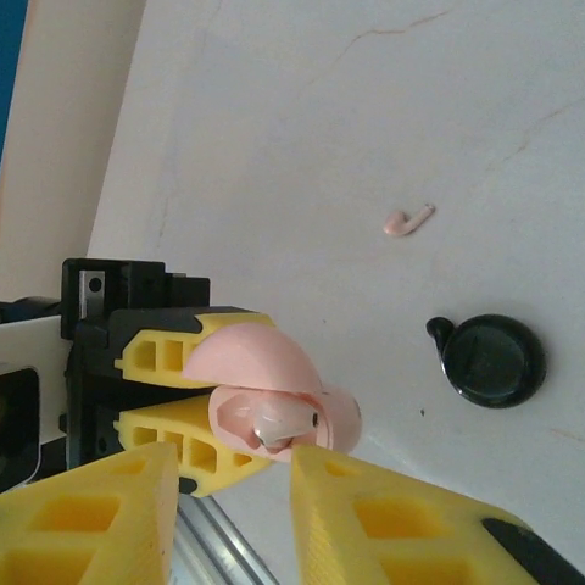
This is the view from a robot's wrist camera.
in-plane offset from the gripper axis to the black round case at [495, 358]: right 13 centimeters / down 7 centimeters
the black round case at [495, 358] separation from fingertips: 20 centimeters
